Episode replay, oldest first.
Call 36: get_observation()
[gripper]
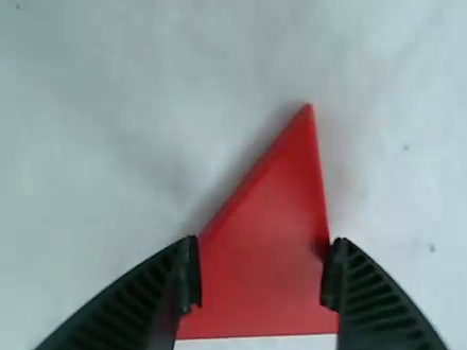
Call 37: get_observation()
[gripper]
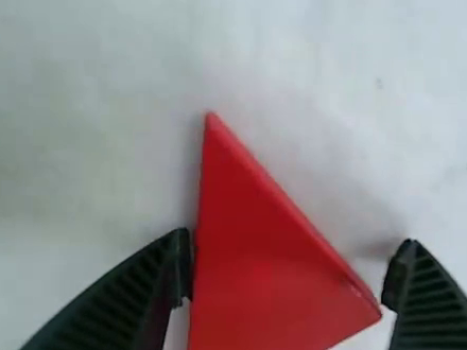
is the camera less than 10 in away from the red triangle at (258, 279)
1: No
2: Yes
2
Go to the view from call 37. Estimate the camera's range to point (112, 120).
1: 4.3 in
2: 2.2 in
1
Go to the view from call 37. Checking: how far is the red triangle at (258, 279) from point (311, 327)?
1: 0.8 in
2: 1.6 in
1
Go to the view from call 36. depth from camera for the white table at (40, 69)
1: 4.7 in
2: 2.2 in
1
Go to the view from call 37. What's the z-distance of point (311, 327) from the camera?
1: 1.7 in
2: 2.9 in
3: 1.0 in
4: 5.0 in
4
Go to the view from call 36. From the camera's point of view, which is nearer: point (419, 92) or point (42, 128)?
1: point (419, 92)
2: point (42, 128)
1
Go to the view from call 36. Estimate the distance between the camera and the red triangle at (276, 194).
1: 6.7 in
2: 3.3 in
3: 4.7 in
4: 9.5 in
3
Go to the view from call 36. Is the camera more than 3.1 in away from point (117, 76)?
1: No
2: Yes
2
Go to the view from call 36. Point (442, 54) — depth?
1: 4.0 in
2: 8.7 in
1
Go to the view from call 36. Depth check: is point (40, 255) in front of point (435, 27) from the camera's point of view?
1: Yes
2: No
2
